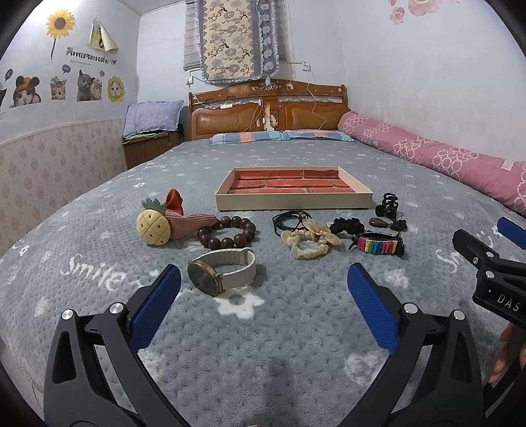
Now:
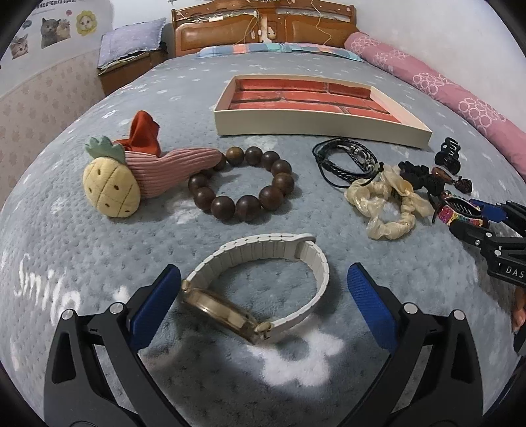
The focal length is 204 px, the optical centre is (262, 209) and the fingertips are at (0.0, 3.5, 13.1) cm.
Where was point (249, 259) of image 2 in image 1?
[222, 262]
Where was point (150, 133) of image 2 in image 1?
[178, 202]
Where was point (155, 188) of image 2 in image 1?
[179, 232]
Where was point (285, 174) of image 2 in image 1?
[250, 229]
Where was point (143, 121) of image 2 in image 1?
[174, 195]
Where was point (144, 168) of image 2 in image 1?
[174, 220]
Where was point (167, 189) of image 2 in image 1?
[185, 235]
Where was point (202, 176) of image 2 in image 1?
[205, 229]
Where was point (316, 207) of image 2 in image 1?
[266, 246]
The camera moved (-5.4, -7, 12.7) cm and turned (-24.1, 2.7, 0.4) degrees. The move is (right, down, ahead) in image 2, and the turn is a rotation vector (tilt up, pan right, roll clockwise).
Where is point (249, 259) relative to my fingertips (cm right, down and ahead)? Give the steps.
Same point in image 1: (222, 262)
Lens distortion: small
Without the rotation = (222, 262) rotated by (24.1, -2.7, -0.4) degrees = (213, 175)
Disparity in y = 175 − 259 = -84 px
Pixels from centre = 175 − 209 = -34 px
Depth = (focal length × move down − pixels from centre × move ahead) ÷ disparity = (204 × (-7) − (-34) × 12.7) ÷ (-84) = (-1428 − (-431.8)) ÷ (-84) = -996.2 ÷ (-84) = 11.9 cm
Right of the camera = (x − centre x) × depth ÷ focal length = (249 − 262) × 11.9 ÷ 204 = -0.8 cm
Down from the camera = (y − centre y) × depth ÷ focal length = (259 − 209) × 11.9 ÷ 204 = 2.9 cm
From the fingertips = (right, down, depth) − fingertips = (-0.8, 2.9, 11.9) − (0.0, 3.5, 13.1) = (-0.8, -0.6, -1.2) cm
Between the fingers? yes
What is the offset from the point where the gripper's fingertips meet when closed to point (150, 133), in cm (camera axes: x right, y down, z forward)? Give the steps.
Same point in image 1: (178, 202)
Lens distortion: too large to triangulate
Depth by eye ≈ 15.8 cm
Right of the camera ≈ -10.4 cm
Down from the camera ≈ -7.0 cm
From the fingertips = (right, down, depth) − fingertips = (-10.4, -7.0, 15.8) − (0.0, 3.5, 13.1) = (-10.4, -10.5, 2.7) cm
Between the fingers? no
